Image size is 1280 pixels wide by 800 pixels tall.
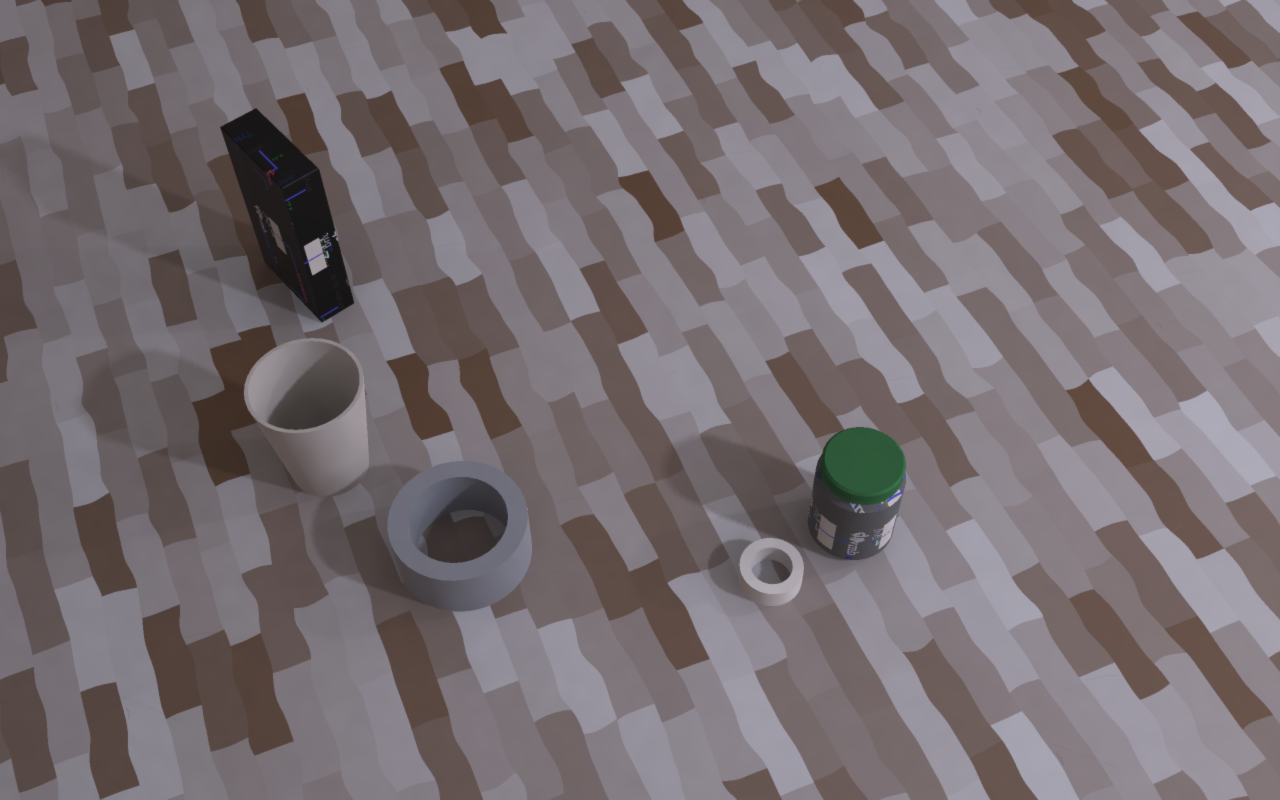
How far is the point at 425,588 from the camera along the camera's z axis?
1057 mm

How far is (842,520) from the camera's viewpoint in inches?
41.41

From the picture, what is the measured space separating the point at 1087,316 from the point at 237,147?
73.7 centimetres

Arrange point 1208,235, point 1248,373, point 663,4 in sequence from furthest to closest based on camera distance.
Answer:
point 663,4, point 1208,235, point 1248,373

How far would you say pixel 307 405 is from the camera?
1.140 m

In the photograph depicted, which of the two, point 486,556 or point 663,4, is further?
point 663,4

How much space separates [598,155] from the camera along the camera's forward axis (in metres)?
1.366

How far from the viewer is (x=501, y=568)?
3.440ft

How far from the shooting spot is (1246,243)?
1.292 metres

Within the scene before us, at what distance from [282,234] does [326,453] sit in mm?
218

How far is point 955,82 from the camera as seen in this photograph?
1424 millimetres

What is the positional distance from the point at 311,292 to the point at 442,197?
18.2cm

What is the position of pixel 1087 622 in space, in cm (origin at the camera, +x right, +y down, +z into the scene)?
(33.7, 16.8, 106.6)

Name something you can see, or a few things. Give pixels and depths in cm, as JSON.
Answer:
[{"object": "jar", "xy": [857, 493], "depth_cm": 102.4}, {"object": "box", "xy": [289, 213], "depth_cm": 113.2}]

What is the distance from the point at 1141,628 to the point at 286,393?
0.682m

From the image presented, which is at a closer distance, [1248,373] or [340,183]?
[1248,373]

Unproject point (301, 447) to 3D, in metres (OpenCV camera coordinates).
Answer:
(-0.254, 0.036, 1.061)

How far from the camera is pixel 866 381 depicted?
1202mm
